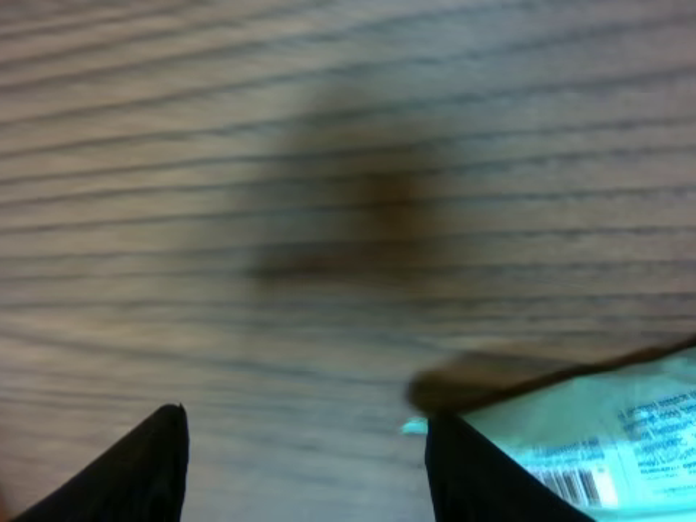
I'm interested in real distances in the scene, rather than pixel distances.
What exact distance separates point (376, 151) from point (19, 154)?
98 millimetres

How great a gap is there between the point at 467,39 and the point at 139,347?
11.8 centimetres

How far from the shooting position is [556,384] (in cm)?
12.5

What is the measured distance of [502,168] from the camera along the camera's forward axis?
0.12 meters

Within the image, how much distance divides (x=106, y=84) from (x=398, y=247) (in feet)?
0.28

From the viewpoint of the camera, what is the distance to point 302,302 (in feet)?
0.41

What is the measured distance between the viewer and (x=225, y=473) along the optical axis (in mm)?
137

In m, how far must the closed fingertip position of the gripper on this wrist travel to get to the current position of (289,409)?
0.04

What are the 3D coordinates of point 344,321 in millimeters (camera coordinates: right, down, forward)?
(-1, 16, 126)

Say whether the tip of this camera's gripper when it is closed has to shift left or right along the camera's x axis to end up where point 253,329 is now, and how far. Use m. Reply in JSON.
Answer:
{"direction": "left", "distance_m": 0.019}

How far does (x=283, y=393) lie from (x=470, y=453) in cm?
6.8

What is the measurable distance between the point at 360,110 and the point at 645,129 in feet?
0.21

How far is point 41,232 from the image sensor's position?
126 mm

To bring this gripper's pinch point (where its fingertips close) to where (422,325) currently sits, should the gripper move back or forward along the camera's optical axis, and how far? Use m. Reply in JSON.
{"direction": "forward", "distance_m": 0.030}

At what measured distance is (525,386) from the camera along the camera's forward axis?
4.96 inches

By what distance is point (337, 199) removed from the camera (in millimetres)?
120

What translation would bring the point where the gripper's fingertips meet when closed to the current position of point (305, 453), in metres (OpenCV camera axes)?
(-0.005, 0.020, 0.039)

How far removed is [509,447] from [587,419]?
0.067 ft

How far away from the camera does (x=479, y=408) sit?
0.13 metres

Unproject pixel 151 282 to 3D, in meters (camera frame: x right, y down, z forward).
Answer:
(-0.055, 0.006, 0.127)

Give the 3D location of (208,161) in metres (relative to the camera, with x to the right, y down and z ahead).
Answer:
(-0.036, -0.026, 0.120)

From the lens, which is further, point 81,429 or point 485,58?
point 81,429

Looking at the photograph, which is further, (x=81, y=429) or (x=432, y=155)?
(x=81, y=429)

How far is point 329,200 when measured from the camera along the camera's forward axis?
0.12 meters
